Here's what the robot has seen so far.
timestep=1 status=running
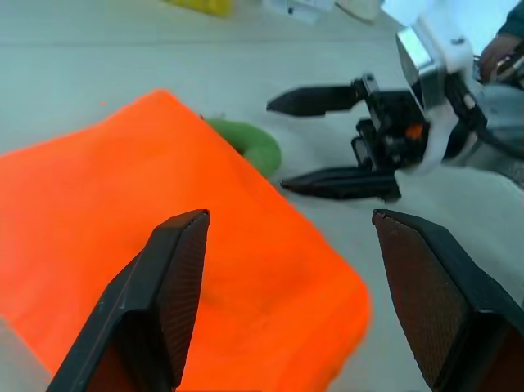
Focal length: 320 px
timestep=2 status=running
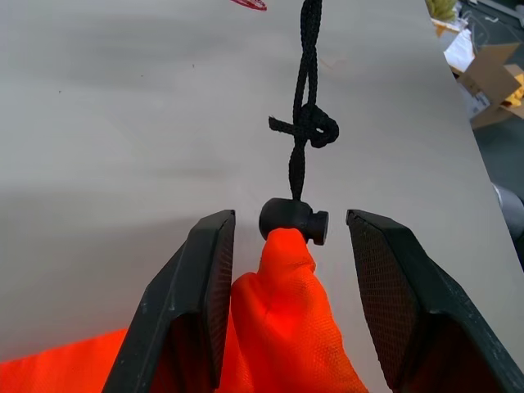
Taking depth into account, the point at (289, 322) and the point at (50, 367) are 7 cm apart.
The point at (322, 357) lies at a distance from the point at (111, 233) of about 9 cm.
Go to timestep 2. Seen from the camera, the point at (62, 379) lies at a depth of 10 cm.
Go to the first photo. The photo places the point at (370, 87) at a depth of 24 cm.
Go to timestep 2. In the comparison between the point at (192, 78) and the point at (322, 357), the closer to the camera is the point at (322, 357).
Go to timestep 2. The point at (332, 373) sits 7 cm from the camera.
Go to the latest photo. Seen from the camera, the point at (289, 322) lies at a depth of 8 cm.
